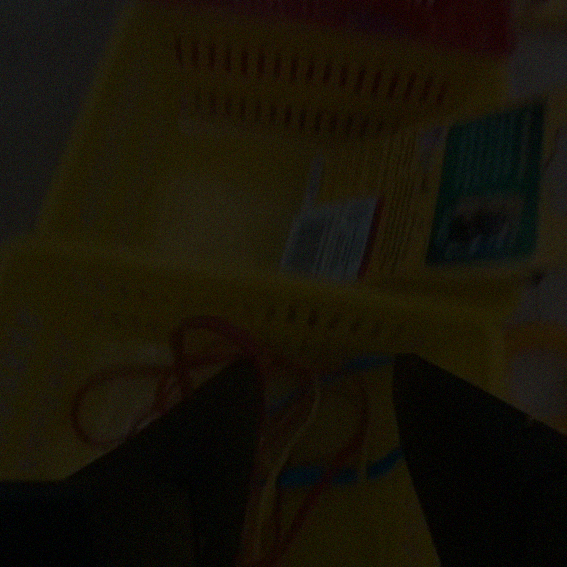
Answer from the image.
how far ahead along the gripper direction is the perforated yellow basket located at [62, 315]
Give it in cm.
6 cm
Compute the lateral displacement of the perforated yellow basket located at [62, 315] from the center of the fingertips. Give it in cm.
9 cm left
